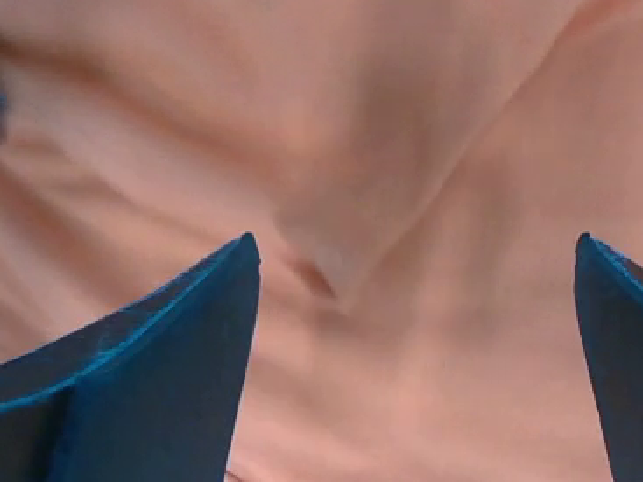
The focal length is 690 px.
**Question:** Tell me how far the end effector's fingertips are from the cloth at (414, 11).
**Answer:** 6.6 cm

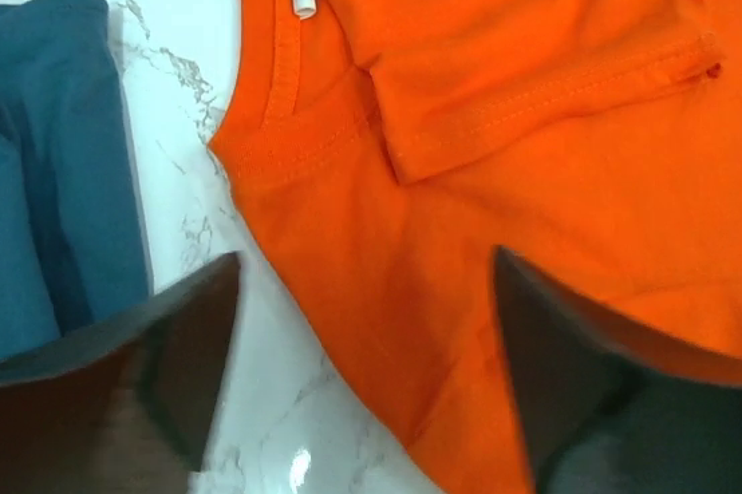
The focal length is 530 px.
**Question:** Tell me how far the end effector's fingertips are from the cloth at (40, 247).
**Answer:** 12.7 cm

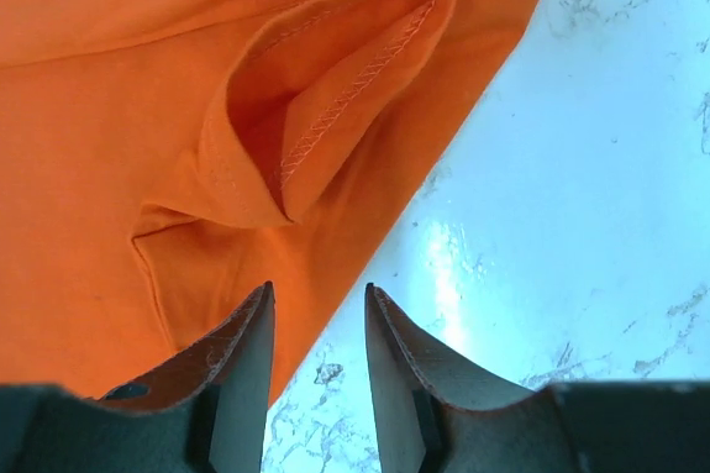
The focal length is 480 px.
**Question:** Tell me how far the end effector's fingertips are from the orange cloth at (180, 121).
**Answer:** 9.2 cm

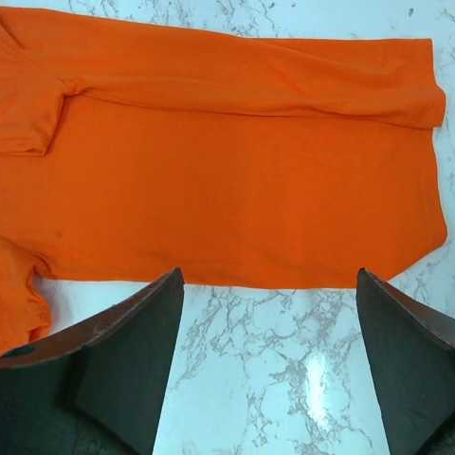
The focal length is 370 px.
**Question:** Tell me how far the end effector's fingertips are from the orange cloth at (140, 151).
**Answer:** 28.6 cm

